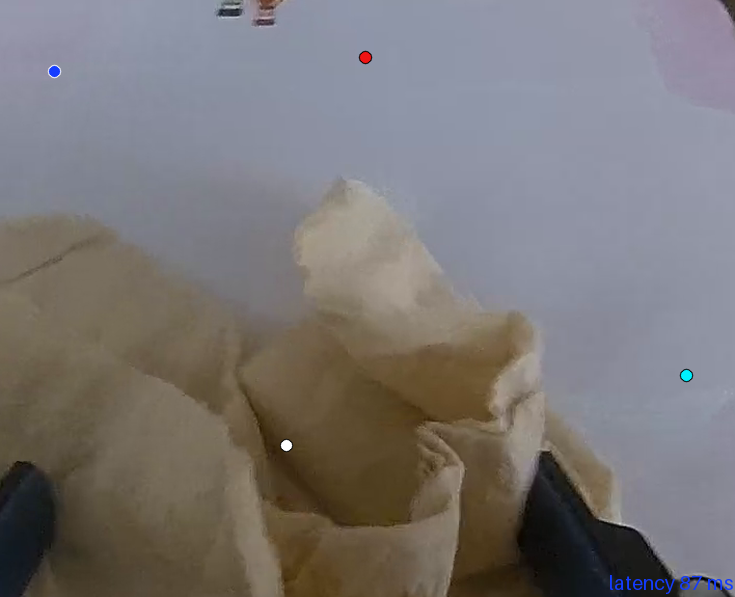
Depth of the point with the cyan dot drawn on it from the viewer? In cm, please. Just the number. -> 14
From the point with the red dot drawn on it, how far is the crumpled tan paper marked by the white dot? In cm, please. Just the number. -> 13
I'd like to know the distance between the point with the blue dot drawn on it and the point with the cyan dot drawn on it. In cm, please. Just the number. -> 20
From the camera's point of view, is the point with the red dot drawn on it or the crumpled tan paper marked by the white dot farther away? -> point with the red dot drawn on it
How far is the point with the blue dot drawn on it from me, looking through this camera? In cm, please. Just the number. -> 18
